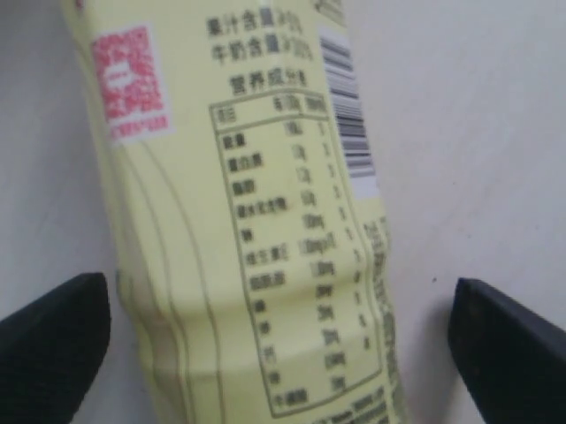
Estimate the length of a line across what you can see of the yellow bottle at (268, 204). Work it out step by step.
True span ≈ 5.3 cm
Endpoints: (113, 235), (375, 183)
Span in pixels = sqrt((375 - 113)^2 + (235 - 183)^2) = 267 px
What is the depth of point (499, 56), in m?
0.122
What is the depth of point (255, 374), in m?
0.071
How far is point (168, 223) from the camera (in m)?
0.073
